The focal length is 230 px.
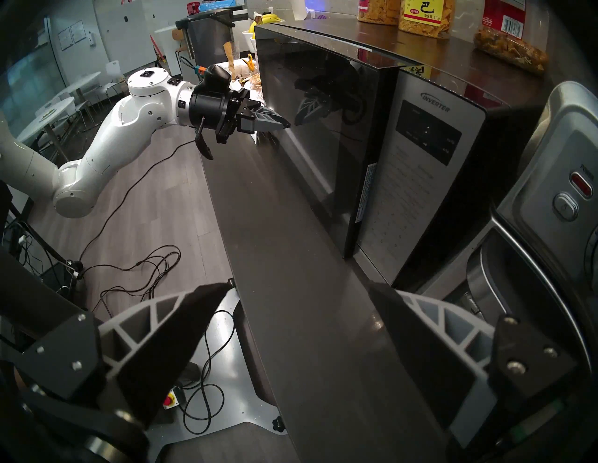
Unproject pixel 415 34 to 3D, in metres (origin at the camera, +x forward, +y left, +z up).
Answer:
(0.316, -0.200, 0.320)

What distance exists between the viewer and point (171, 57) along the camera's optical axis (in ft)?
11.75

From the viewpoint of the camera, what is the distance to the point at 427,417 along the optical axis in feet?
0.80

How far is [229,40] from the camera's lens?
3.631ft

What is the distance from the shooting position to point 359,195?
281 mm

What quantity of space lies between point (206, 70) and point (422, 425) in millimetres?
595

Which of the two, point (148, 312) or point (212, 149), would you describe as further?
point (212, 149)

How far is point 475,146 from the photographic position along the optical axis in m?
0.14

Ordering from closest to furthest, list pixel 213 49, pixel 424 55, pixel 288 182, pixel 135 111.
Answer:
1. pixel 424 55
2. pixel 135 111
3. pixel 288 182
4. pixel 213 49

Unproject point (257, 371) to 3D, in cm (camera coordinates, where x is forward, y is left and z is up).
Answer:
(94.4, 17.0, -64.2)

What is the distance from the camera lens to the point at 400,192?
0.741 ft

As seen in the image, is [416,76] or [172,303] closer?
[172,303]

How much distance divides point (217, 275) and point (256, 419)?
2.547 ft

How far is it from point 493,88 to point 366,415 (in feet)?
1.25

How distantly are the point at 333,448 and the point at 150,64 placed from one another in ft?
19.53

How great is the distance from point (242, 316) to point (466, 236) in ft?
3.65

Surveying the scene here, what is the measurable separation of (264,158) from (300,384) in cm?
52.5

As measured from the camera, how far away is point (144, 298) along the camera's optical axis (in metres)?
1.26

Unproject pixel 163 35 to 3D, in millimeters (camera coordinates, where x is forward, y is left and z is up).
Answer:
(3107, 2220, 3185)

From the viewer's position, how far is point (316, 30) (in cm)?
30.7

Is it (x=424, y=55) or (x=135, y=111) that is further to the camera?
(x=135, y=111)

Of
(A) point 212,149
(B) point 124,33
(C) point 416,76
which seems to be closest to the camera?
(C) point 416,76

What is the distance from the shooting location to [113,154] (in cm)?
37.6
